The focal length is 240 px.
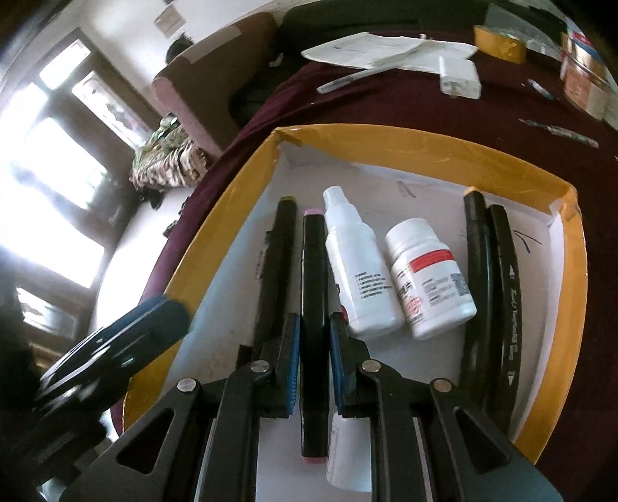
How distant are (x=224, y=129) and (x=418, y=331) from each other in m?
1.29

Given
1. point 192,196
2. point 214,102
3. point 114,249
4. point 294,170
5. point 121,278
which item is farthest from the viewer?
point 114,249

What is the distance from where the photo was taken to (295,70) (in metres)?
0.95

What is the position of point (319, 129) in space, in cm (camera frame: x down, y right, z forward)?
(-9.4, 0.6, 15.2)

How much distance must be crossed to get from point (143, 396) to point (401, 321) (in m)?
0.19

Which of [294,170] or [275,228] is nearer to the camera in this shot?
[275,228]

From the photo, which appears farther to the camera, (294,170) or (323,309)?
(294,170)

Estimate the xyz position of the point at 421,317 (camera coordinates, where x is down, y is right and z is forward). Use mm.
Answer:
(23, 46, 88)

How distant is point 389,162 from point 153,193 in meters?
2.35

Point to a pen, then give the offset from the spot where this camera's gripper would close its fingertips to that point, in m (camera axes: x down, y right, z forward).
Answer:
(348, 81), offset (-0.268, 0.048, 0.110)

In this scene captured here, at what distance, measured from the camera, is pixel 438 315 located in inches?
3.36

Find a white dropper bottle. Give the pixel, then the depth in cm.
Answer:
(359, 270), 10.9 cm

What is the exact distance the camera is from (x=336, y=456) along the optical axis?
3.76 inches

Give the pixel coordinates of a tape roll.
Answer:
(498, 43)

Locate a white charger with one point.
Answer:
(460, 75)

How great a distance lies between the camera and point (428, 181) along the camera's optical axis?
13.8cm

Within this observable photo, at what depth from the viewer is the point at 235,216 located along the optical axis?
170 mm

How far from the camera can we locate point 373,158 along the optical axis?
0.15 m

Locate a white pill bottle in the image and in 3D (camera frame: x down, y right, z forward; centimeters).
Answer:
[429, 278], at (0.7, 5.1, 9.3)

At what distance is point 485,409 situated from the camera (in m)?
0.07

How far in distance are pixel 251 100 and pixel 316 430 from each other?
125.2 centimetres

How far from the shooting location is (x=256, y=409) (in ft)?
0.21
